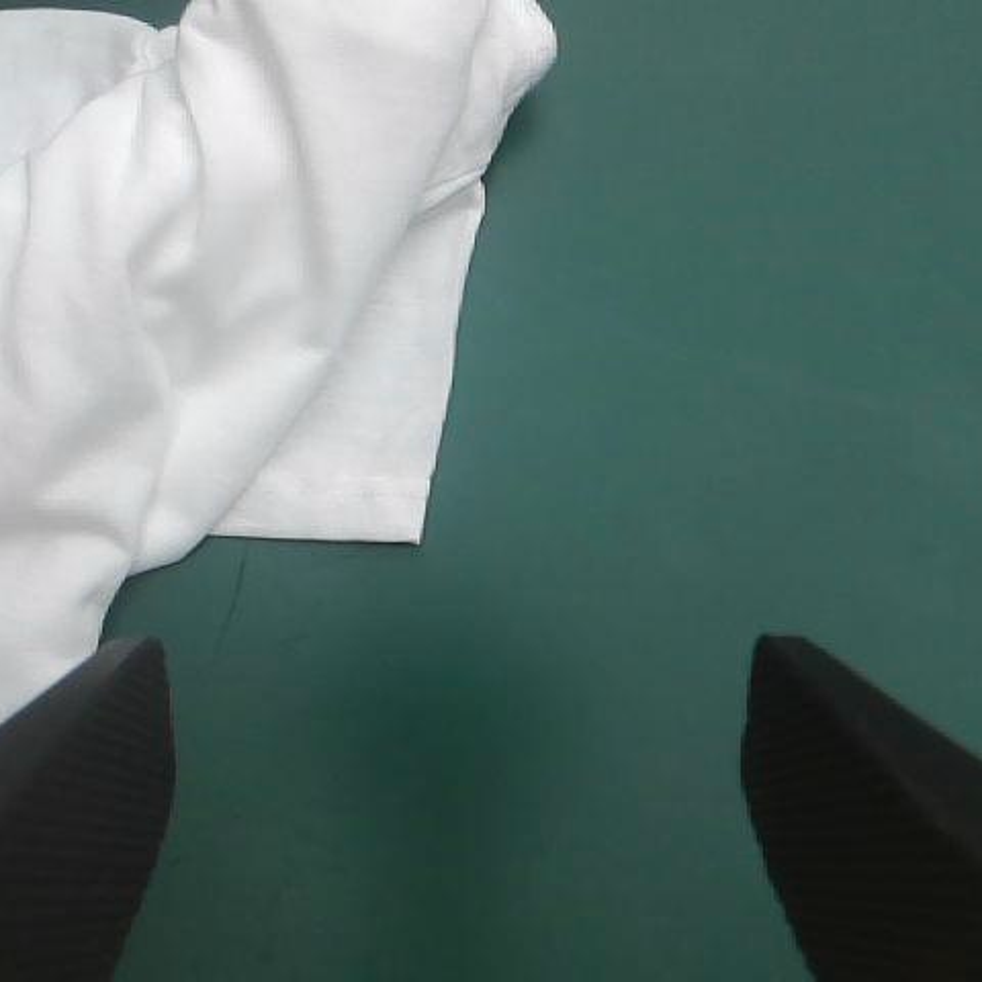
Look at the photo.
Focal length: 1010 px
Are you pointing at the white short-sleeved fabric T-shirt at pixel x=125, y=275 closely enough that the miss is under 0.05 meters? No
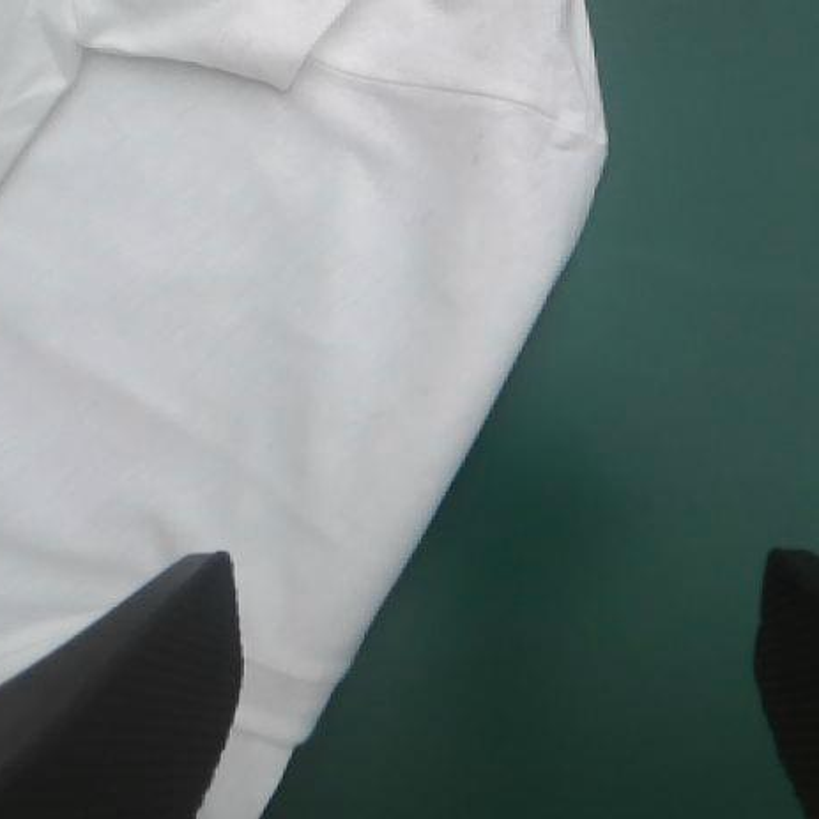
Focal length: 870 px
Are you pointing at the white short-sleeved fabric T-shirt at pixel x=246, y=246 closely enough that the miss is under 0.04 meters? No
